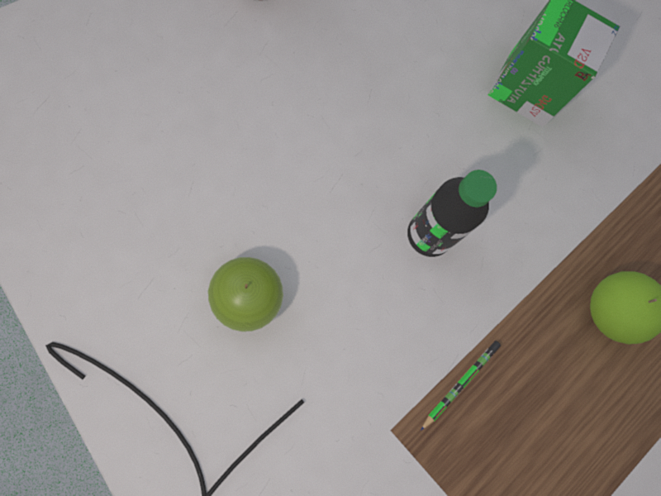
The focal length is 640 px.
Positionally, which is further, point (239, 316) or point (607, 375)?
point (607, 375)

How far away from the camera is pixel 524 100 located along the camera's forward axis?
732mm

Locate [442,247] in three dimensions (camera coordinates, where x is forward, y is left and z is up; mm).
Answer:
(658, -115, 0)

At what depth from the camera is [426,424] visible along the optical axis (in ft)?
2.119

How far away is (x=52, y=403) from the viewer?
126.9 centimetres

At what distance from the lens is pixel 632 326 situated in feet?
2.113

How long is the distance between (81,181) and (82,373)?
19.7cm

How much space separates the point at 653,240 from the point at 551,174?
138 mm

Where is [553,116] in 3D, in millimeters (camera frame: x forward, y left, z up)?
(730, -253, 150)

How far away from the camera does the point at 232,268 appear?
0.605 m

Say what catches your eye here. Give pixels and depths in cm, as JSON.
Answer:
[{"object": "box", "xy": [554, 60], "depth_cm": 65.4}, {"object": "pencil", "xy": [462, 383], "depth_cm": 65.9}, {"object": "bottle", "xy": [452, 213], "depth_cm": 58.5}]

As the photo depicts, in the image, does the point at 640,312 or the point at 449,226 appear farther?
the point at 640,312

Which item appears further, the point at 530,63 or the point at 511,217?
the point at 511,217

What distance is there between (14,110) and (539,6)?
24.67 inches

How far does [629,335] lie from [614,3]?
1.430 feet

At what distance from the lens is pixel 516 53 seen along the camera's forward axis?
0.694m

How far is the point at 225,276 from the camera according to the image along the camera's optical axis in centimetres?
60.1

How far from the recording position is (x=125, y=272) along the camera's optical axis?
65.0 centimetres
